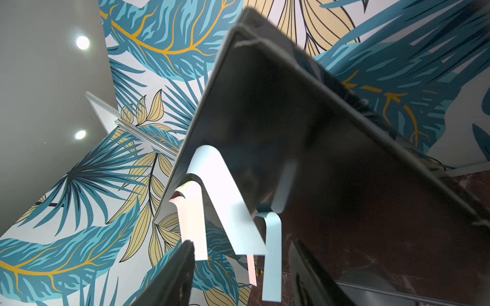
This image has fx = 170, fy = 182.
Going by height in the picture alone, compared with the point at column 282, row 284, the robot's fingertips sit higher.
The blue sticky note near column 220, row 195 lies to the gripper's left.
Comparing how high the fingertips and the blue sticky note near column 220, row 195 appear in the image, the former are lower.
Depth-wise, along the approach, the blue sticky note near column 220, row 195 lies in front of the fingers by 3.7 centimetres.
